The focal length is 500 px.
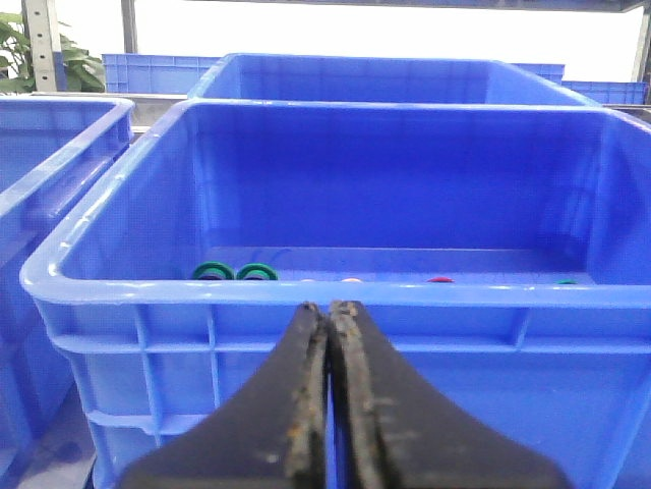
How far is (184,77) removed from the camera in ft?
4.69

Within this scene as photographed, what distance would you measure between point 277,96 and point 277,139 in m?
0.33

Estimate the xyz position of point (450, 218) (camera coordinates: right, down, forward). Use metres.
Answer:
(0.133, -0.004, 0.537)

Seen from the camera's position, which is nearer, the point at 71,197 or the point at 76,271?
the point at 76,271

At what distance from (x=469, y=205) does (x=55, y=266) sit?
41.5cm

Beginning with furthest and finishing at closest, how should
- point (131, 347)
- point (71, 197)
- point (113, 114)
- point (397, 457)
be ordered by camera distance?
point (113, 114) → point (71, 197) → point (131, 347) → point (397, 457)

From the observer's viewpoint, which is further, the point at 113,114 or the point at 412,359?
the point at 113,114

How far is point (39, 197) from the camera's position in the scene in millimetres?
297

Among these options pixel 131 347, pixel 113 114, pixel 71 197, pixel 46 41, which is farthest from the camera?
pixel 46 41

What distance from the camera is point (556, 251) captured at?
55.3 cm

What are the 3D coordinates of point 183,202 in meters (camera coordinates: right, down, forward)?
(-0.126, -0.017, 0.440)

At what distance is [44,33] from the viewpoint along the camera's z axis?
117.1 centimetres

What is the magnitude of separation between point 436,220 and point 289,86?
375 mm

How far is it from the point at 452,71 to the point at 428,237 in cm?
36.1

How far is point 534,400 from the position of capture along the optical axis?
0.789ft

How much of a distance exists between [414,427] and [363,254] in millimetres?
474

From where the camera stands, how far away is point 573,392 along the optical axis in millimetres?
239

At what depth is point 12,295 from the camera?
282 millimetres

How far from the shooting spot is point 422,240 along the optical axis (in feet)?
1.80

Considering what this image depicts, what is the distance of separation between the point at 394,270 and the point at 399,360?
43.0 centimetres

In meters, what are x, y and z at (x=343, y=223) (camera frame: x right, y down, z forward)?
(0.018, 0.002, 0.535)

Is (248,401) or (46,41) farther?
(46,41)

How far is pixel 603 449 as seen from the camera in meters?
0.26
